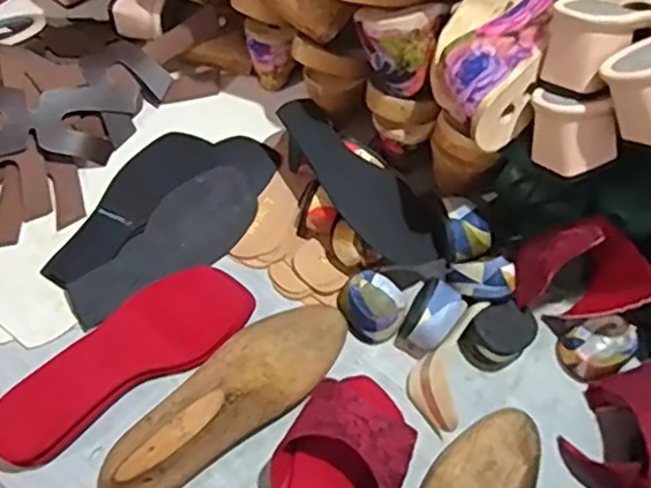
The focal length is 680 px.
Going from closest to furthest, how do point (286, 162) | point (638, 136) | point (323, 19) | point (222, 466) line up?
1. point (638, 136)
2. point (222, 466)
3. point (323, 19)
4. point (286, 162)

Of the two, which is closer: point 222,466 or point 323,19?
point 222,466

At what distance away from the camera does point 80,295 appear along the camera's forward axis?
24.20 inches

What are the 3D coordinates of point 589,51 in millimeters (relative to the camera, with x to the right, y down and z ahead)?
(188, -141, 507)

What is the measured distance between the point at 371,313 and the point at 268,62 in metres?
0.282

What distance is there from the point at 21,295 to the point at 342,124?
371 millimetres

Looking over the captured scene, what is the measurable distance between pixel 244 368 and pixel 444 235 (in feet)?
0.714

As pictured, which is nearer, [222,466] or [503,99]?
[503,99]

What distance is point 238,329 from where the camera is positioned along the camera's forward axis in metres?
0.621

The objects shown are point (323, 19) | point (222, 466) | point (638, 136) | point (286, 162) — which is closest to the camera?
point (638, 136)

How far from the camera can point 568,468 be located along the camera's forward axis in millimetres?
613

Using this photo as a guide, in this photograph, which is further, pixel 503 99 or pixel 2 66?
pixel 2 66

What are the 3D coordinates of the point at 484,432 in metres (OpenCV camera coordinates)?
(0.127, 0.153, 0.601)

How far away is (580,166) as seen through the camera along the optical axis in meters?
0.541

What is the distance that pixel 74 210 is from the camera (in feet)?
2.170

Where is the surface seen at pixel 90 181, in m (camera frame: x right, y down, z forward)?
(-0.242, -0.064, 0.677)

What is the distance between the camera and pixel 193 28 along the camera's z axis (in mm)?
728

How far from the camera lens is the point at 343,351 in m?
0.642

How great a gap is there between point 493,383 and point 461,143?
22.0cm

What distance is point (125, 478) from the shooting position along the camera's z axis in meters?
0.507

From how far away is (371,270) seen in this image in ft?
2.144

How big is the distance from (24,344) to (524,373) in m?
0.454

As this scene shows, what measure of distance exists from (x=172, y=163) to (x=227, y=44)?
0.159 m
